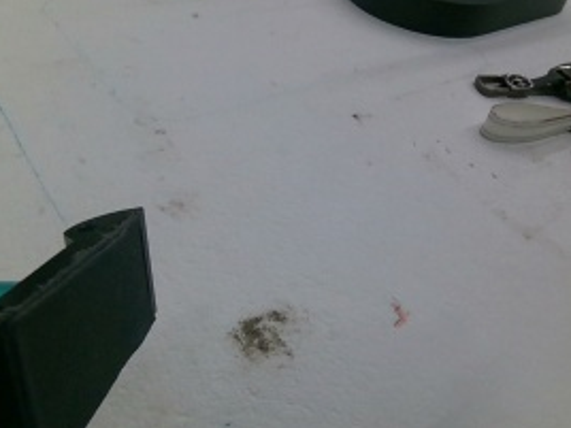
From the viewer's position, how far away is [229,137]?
0.836ft

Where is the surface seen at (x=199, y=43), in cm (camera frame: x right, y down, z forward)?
(-6.1, -12.2, 33.2)

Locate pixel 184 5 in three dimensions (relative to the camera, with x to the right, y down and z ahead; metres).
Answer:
(-0.081, -0.170, 0.376)

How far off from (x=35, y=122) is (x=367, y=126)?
182 millimetres

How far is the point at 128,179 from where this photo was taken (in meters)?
0.220

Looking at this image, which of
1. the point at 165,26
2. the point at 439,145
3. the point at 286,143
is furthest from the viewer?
the point at 165,26

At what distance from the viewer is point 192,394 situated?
15.3cm

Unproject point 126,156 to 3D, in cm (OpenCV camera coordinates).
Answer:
(-7.7, -2.8, 23.1)

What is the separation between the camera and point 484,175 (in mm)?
264

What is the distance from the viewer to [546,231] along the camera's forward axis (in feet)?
0.770

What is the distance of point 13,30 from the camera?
0.996 ft

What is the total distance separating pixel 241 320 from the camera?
0.174 meters

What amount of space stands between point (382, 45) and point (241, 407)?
1.042 feet

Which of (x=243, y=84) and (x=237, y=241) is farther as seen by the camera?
(x=243, y=84)

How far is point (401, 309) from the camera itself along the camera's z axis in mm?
187

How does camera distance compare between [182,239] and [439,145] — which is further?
[439,145]

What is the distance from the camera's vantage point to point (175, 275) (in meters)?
0.185

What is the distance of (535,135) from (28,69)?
12.59 inches

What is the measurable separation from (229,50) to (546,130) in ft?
0.753

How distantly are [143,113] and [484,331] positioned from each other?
0.204 metres

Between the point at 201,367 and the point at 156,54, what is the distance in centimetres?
22.5

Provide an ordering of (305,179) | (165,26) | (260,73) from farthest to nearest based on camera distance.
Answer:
(165,26) → (260,73) → (305,179)

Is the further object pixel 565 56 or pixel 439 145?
pixel 565 56
